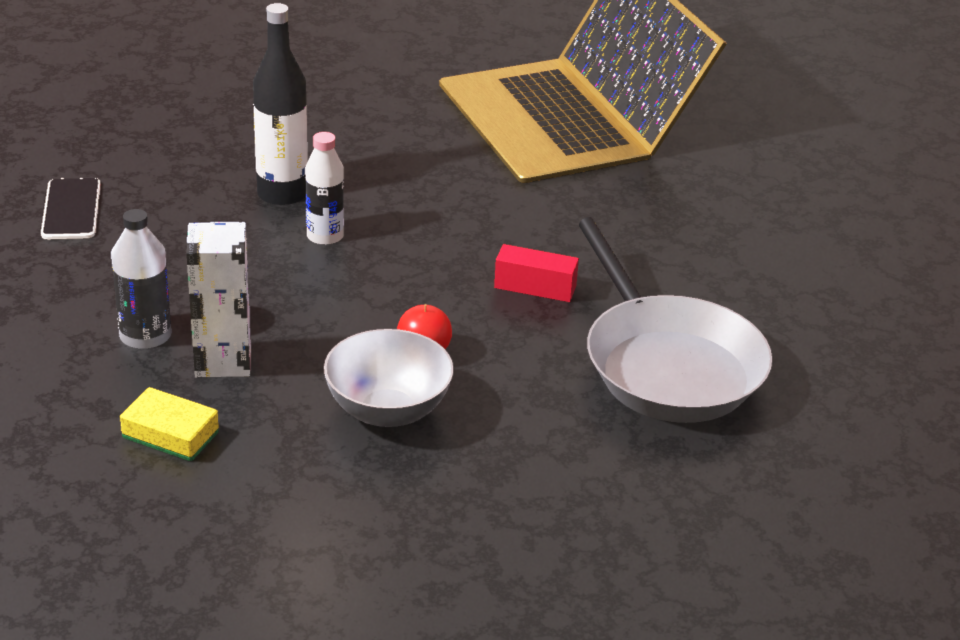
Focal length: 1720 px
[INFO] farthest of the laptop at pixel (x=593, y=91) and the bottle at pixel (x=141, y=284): The laptop
